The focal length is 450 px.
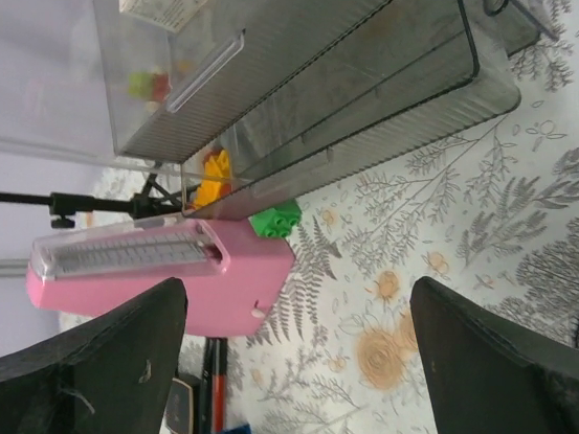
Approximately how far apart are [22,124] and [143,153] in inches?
2.92

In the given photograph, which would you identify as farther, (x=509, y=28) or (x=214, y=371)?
(x=214, y=371)

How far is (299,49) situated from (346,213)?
165 mm

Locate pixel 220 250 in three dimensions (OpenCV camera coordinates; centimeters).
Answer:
(-5.8, 2.8, 38.4)

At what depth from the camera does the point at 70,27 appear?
296mm

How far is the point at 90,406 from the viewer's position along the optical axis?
0.082 metres

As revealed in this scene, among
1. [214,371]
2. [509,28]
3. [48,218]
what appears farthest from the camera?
[48,218]

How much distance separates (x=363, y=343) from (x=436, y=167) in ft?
0.471

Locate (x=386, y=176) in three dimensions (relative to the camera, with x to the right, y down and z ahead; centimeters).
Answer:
(7.4, -3.1, 34.2)

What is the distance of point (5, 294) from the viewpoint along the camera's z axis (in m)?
0.942

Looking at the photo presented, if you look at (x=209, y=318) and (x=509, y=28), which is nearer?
(x=509, y=28)

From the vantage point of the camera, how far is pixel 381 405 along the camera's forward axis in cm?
33.0

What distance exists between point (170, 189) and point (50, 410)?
54.3 centimetres

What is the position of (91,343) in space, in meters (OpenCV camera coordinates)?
(-0.039, 0.025, 0.090)

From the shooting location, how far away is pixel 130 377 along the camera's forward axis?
101 millimetres

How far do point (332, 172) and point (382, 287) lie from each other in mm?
109

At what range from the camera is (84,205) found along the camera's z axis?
1.519 feet

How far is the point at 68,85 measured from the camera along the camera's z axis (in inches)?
11.49

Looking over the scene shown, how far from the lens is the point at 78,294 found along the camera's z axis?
1.064 feet

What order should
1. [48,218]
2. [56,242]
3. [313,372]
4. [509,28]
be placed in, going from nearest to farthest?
[509,28] < [56,242] < [313,372] < [48,218]

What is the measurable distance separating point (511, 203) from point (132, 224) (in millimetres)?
285

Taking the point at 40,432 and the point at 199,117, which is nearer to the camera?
the point at 40,432

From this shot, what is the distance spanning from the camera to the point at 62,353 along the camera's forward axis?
8.4 cm
